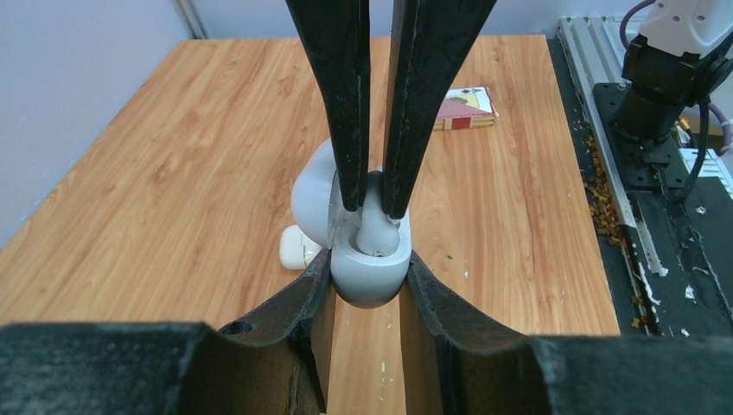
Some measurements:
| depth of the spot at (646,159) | 440 mm |
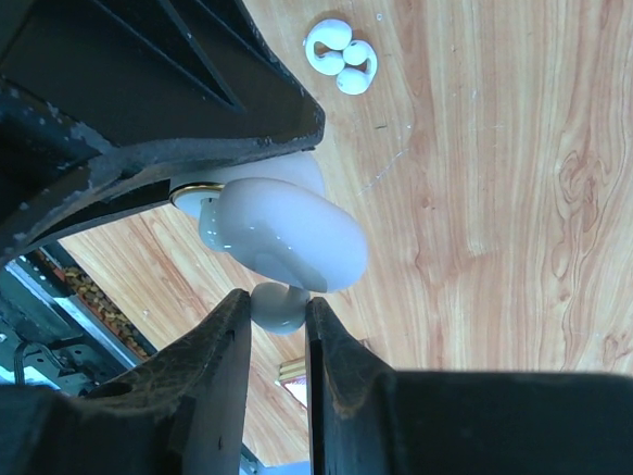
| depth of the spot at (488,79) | 271 mm |
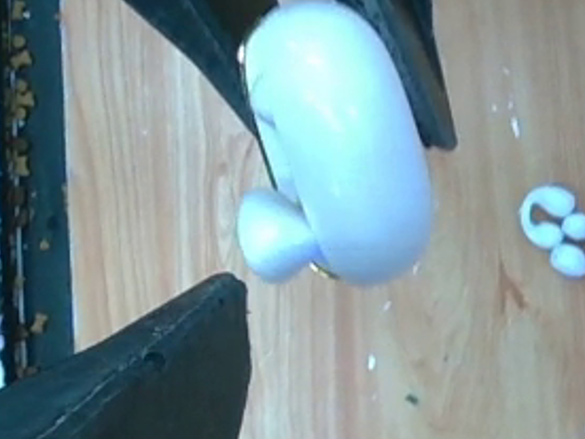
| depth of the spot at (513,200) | 409 mm |
